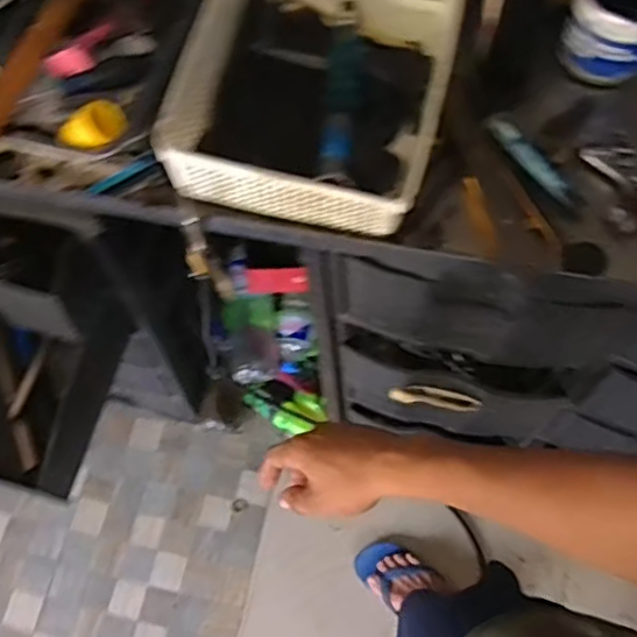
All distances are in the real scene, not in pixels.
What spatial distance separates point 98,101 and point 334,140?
23.4 cm

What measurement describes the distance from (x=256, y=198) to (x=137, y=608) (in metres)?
1.001

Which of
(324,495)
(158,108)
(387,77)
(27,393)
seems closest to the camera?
(324,495)

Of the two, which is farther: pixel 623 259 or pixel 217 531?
pixel 217 531

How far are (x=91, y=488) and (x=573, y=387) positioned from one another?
0.990 m

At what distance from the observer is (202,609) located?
133.6cm

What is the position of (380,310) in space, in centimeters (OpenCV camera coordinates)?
(7.5, -1.0, 84.9)

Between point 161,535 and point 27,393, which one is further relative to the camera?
point 161,535

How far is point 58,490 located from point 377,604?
0.664m

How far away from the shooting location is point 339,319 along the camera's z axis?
92.6 centimetres

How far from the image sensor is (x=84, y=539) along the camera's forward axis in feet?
4.554

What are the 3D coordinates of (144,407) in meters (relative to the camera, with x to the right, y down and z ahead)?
(-0.369, 0.189, 1.462)

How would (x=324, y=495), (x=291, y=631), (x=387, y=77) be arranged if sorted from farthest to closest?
(x=291, y=631)
(x=387, y=77)
(x=324, y=495)

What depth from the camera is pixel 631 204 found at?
2.252 feet

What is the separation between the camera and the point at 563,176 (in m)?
0.693

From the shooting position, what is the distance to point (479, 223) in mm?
687

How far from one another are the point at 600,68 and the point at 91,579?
1251mm

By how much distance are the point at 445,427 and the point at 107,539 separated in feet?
2.351

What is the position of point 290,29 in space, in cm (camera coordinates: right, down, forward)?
(-3.0, -30.8, 74.5)

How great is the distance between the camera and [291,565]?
4.457ft

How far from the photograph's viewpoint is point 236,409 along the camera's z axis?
1.457m

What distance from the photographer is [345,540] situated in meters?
1.357

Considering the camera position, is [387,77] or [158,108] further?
[387,77]
